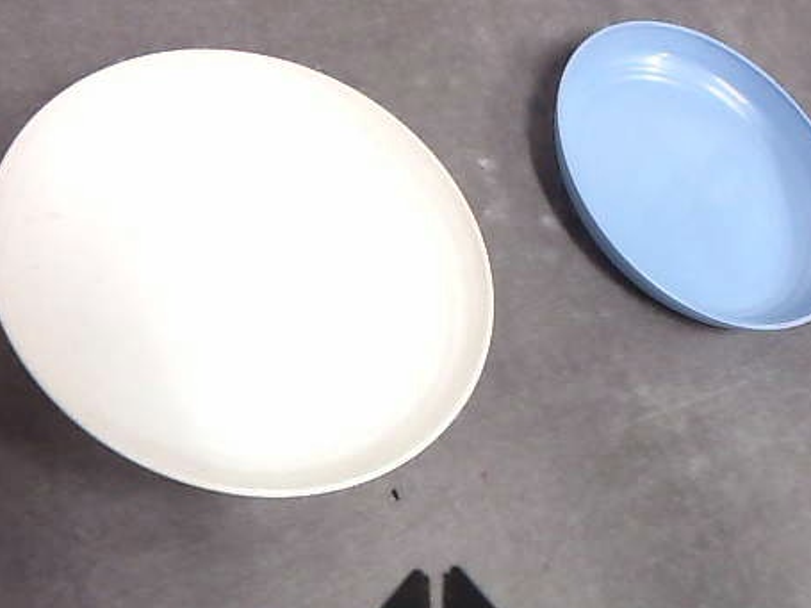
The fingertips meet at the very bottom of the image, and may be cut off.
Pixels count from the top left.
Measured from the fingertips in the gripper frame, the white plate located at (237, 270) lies 9 cm to the left, 0 cm up and 24 cm forward.
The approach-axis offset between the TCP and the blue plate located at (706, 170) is 40 cm.
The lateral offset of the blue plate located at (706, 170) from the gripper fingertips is 16 cm to the right.
